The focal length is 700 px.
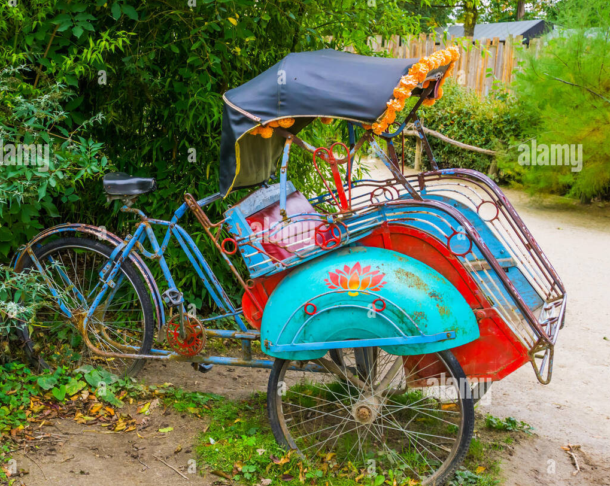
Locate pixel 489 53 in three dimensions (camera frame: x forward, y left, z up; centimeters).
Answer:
(1482, -385, 396)

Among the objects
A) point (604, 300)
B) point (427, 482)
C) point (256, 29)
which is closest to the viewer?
point (427, 482)

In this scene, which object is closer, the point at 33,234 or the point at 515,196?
the point at 33,234

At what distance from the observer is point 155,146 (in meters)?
4.99

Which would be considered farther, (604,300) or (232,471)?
(604,300)

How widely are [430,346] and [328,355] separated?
1.33 meters

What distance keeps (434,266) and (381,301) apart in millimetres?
375

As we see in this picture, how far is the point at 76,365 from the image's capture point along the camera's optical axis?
14.4 feet

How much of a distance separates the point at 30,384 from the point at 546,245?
7.28m

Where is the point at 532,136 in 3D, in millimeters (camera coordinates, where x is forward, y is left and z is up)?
(11814, -3795, 1781)

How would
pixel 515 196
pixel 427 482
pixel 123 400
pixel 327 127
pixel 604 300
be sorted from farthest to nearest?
1. pixel 515 196
2. pixel 604 300
3. pixel 327 127
4. pixel 123 400
5. pixel 427 482

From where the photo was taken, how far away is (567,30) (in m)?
11.2

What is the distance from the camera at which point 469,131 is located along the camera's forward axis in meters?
13.3

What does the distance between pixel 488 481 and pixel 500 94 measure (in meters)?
11.1

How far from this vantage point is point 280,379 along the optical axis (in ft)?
11.7

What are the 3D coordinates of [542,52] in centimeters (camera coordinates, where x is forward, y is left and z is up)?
(1198, -399, 320)

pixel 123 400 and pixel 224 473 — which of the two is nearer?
pixel 224 473

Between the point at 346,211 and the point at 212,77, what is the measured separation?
179cm

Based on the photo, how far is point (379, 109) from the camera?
3.21 meters

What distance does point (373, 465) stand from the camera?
140 inches

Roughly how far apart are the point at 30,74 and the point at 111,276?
1.43 m

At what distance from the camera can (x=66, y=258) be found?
4.61m

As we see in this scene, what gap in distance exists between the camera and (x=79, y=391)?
4146mm
